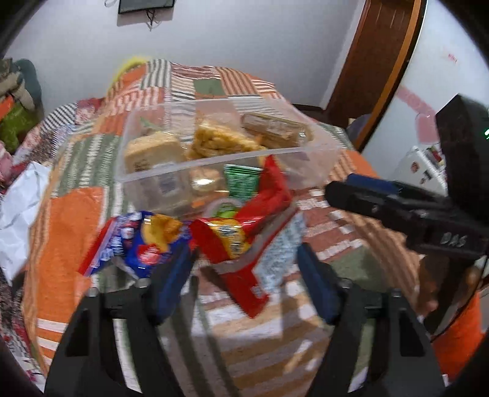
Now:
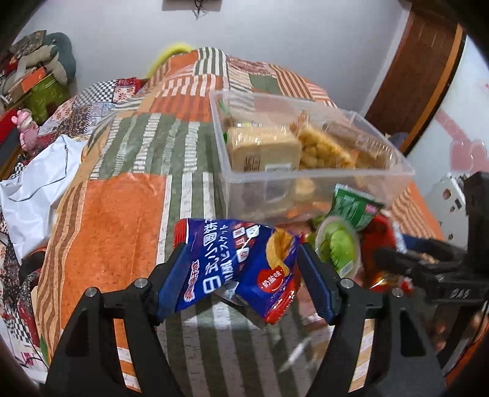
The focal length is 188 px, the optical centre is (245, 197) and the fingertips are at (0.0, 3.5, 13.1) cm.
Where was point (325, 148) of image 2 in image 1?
[221, 139]
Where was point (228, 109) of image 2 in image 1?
[149, 122]
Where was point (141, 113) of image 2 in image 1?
[89, 135]
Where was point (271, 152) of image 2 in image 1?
[155, 154]
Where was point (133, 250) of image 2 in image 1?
[82, 249]
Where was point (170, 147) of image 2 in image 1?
[108, 162]
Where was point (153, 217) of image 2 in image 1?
[95, 221]
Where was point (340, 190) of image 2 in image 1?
[230, 170]
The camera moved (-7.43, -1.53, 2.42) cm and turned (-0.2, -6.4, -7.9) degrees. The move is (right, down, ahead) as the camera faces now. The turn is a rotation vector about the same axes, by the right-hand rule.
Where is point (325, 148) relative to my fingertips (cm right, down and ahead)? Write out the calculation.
In image 1: (221, 139)
Lens distortion: too large to triangulate
Depth ≈ 17.3 cm
Right of the camera ≈ 8.0 cm
Down from the camera ≈ -4.9 cm
From the fingertips = (right, down, depth) - fingertips = (8.0, -4.9, 17.3) - (0.0, 3.5, 13.1) = (8.0, -8.4, 4.2) cm
Between the fingers? no
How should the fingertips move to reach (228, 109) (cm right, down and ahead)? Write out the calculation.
In image 1: (149, 122)
Lens distortion: too large to triangulate
Depth ≈ 21.6 cm
Right of the camera ≈ -2.1 cm
Down from the camera ≈ -11.0 cm
From the fingertips = (right, down, depth) - fingertips = (-2.1, -11.0, 21.6) - (0.0, 3.5, 13.1) = (-2.1, -14.5, 8.5) cm
Between the fingers? no
